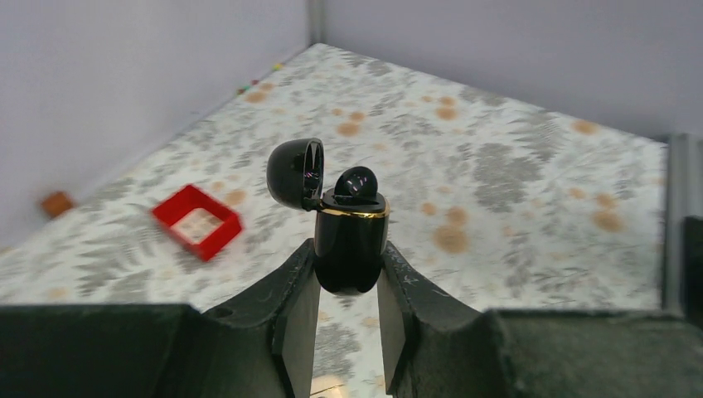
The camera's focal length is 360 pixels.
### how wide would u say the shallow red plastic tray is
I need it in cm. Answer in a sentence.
The estimated width of the shallow red plastic tray is 6.9 centimeters.

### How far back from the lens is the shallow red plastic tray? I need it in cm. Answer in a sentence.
Relative to the camera, the shallow red plastic tray sits at a depth of 48.1 centimeters.

